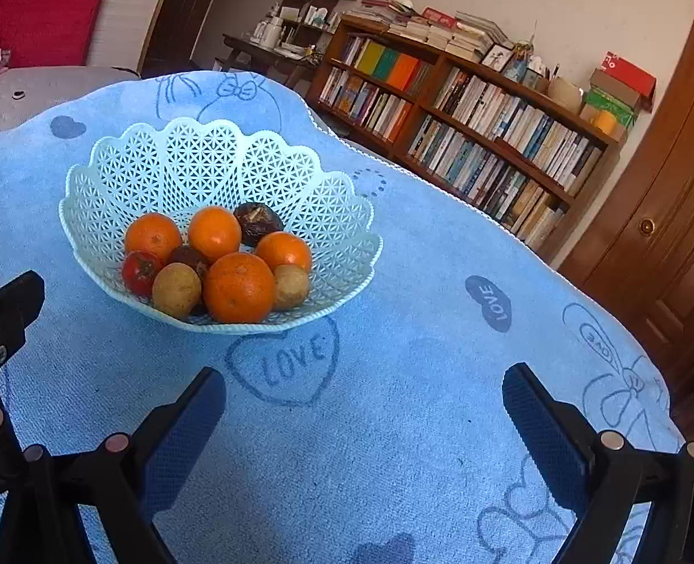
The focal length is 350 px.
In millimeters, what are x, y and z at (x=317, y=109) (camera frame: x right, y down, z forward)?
(-187, -1036, 1902)

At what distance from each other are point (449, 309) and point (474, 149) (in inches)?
47.80

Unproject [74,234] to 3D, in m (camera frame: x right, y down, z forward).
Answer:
(-0.145, -0.023, 0.141)

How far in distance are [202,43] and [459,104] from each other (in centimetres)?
441.2

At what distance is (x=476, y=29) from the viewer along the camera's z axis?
1079mm

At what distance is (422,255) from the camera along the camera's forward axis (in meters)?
0.355

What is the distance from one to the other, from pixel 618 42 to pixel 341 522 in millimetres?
1586

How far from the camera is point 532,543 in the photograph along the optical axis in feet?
0.482

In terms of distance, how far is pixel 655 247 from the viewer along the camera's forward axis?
0.926 meters

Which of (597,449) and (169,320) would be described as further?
(169,320)

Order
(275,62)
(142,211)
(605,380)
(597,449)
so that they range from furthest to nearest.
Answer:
(275,62)
(605,380)
(142,211)
(597,449)

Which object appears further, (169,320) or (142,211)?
(142,211)

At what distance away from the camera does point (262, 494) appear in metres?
0.134

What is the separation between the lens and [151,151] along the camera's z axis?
23.6 centimetres

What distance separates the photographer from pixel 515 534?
0.151 meters

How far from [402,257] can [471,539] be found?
0.837ft

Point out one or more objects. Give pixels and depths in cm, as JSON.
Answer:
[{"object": "blue towel", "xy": [368, 433], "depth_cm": 18.2}]

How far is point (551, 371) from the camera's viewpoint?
0.954 ft
